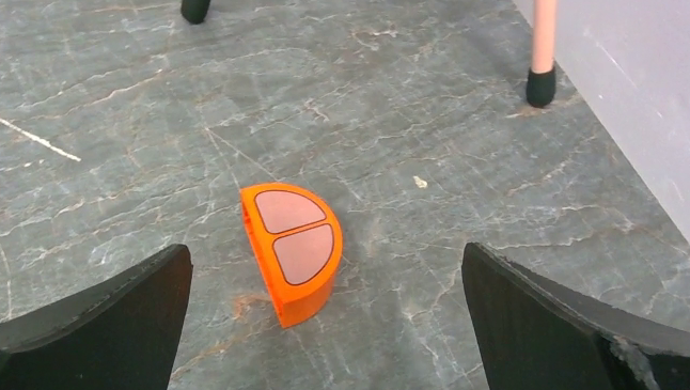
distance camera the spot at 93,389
roughly 8.6 centimetres
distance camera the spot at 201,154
roughly 27.4 centimetres
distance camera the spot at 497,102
roughly 33.3 centimetres
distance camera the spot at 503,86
roughly 34.5 centimetres
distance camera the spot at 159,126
roughly 28.4 centimetres
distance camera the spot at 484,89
roughly 34.0 centimetres
